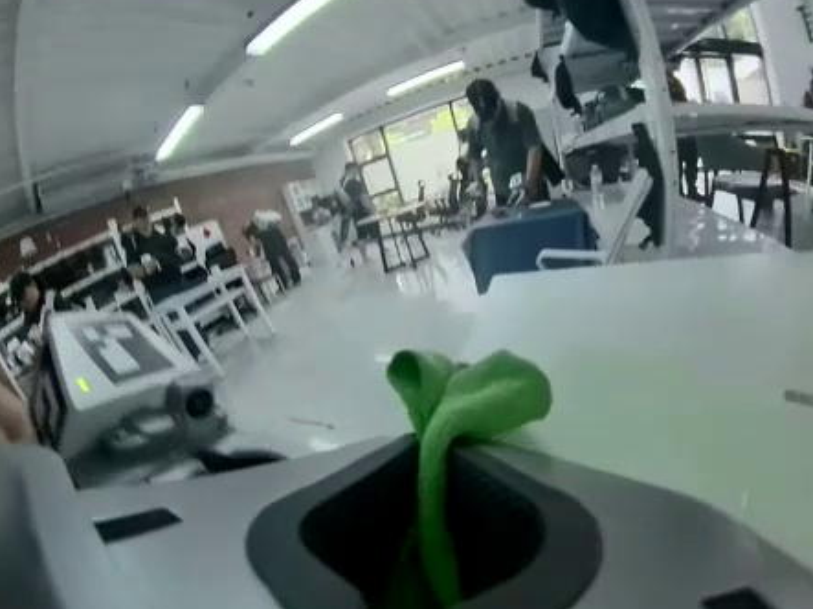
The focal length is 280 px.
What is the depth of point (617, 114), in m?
1.024
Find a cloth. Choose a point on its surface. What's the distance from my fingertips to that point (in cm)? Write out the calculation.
Where the fingertips would meet: at (420, 430), depth ≈ 10.7 cm
Cloth: at (503, 243), depth ≈ 151.6 cm
Forward = object depth − fingertip depth = 151.6 − 10.7 = 140.9 cm
Right of the fingertips ≈ 37.8 cm
Down from the fingertips ≈ -38.1 cm
Straight-line distance = √(forward² + right² + down²) = √(140.9² + 37.8² + (-38.1)²) = 150.8 cm
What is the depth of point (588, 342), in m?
0.275
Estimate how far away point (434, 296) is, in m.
2.681
